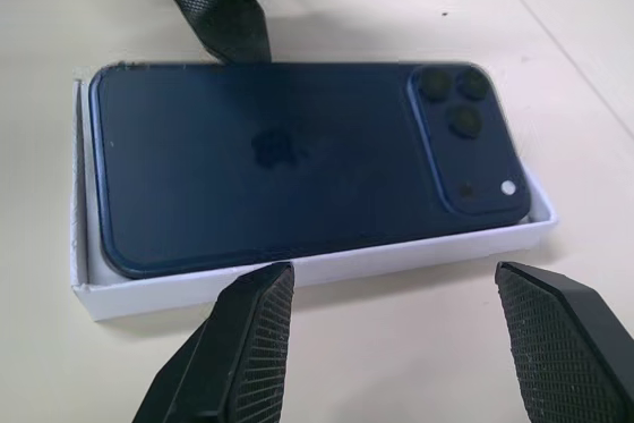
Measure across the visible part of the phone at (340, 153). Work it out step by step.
Physical span ≈ 16.2 cm
Endpoints: (95, 174), (510, 139)
Span in pixels = √((510 - 95)² + (174 - 139)²) = 416 px
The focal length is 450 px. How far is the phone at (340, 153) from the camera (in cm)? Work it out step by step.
Depth = focal length × physical span / span in pixels = 450 × 16.2 / 416 = 17.5 cm
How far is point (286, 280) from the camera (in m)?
0.09
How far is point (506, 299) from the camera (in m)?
0.10
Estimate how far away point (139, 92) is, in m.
0.15
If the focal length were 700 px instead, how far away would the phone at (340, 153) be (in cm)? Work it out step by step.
Depth = focal length × physical span / span in pixels = 700 × 16.2 / 416 = 27.3 cm
